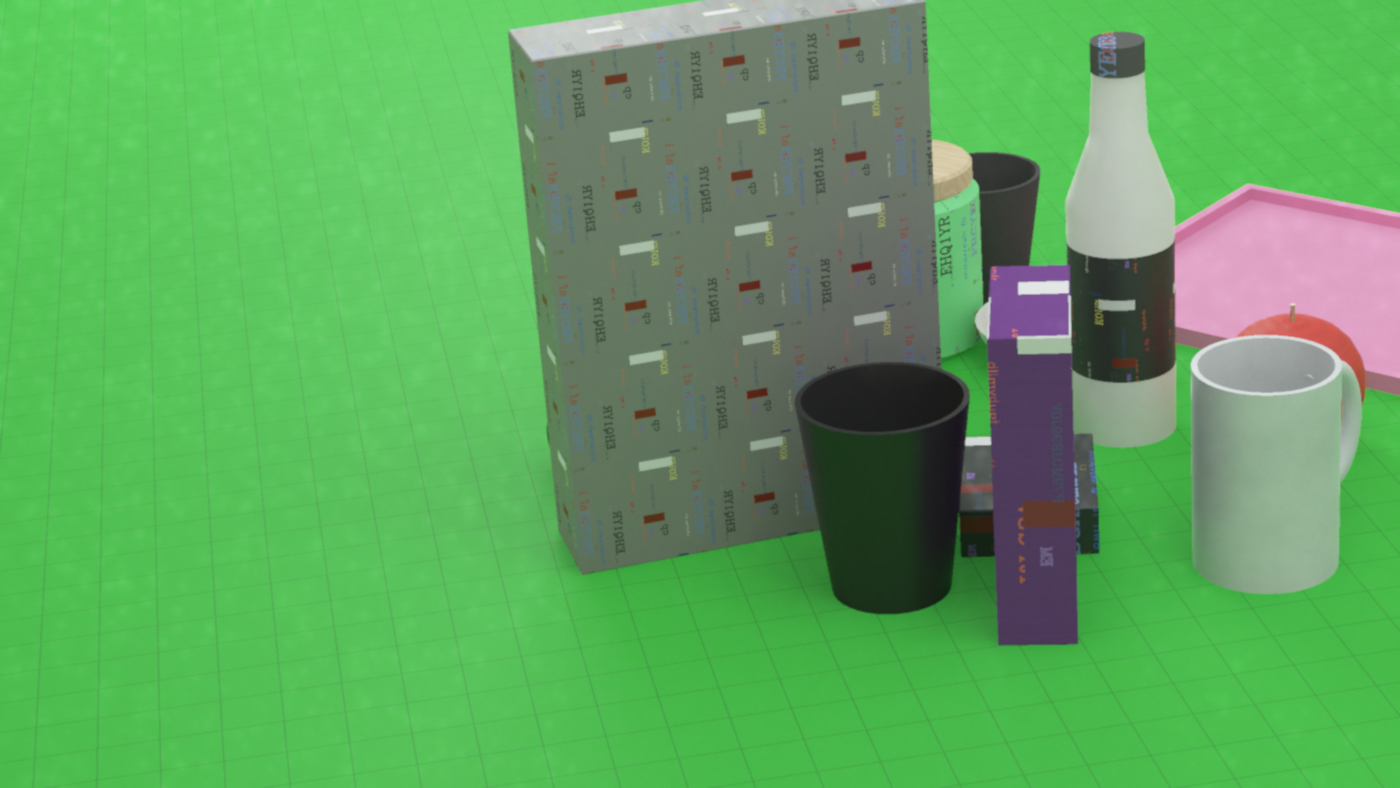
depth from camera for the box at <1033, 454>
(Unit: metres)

1.48

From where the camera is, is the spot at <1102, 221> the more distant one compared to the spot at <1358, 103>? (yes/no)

no

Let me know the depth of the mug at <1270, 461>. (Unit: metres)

1.53

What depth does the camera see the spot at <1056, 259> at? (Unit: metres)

1.99

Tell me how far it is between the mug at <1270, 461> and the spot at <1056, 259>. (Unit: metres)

0.48

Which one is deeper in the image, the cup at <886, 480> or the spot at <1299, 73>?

spot at <1299, 73>

